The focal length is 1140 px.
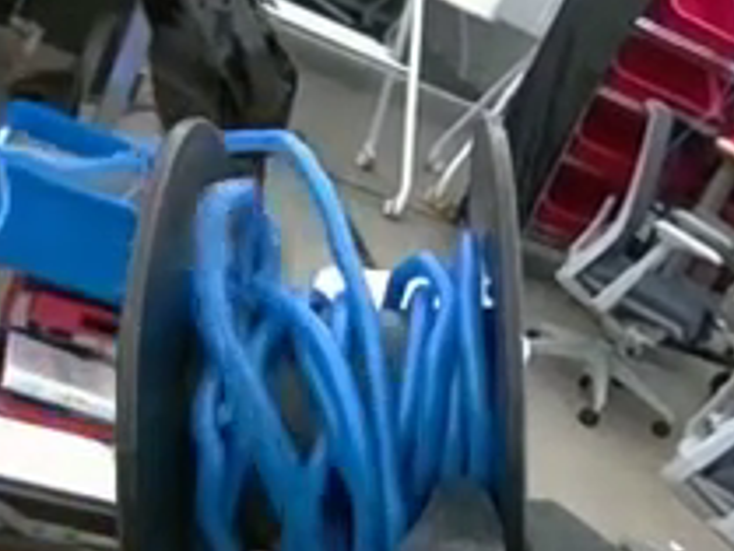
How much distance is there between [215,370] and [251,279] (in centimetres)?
1.2

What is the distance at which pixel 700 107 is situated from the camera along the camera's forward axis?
15.261ft

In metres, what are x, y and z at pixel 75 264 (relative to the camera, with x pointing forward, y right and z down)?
(2.135, -0.540, -0.017)

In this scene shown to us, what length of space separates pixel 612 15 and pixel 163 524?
477.9cm

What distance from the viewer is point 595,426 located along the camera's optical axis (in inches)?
148.64

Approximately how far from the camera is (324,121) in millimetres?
5579

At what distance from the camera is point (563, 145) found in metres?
4.69

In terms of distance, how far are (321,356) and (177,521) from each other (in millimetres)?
24

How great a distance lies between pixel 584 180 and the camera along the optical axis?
189.26 inches

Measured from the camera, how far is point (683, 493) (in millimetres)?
2467

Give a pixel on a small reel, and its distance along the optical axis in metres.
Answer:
(307, 412), 0.123 metres

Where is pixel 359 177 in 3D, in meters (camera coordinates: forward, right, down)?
(5.332, -0.029, -0.449)

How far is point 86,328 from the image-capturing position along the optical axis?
231.3 cm

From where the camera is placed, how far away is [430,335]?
0.12m

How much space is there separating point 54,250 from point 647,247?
2.35 metres
